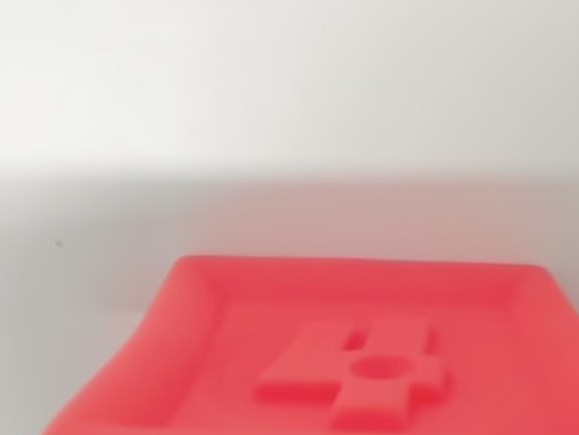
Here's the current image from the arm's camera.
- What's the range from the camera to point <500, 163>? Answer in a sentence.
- The camera sees point <500, 163> at a depth of 4.2 in.
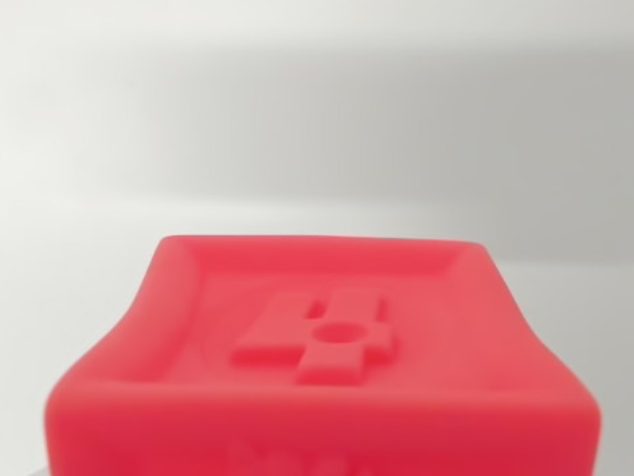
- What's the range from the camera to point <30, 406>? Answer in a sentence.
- The camera sees point <30, 406> at a depth of 9.7 in.
